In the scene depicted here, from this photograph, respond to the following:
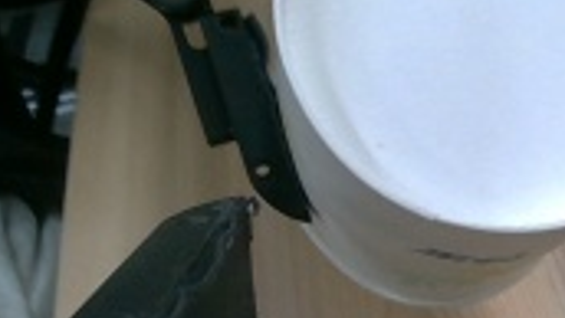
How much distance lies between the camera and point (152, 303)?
0.075m

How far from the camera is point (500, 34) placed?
0.318 feet

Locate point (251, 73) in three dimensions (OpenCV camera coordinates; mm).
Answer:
(-5, -15, 132)

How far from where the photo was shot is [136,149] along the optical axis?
0.323 metres

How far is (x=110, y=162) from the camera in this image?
323mm

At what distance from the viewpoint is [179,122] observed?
32.7cm

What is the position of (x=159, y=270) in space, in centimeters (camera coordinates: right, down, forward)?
(-1.3, 1.3, 8.3)

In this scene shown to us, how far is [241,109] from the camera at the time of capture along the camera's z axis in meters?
0.132

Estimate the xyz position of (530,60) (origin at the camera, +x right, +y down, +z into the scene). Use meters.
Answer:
(0.035, -0.014, 0.096)

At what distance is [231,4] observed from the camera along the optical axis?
1.206ft

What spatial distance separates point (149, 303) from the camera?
75mm

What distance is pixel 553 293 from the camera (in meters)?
0.223

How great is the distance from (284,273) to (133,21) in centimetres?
17.9
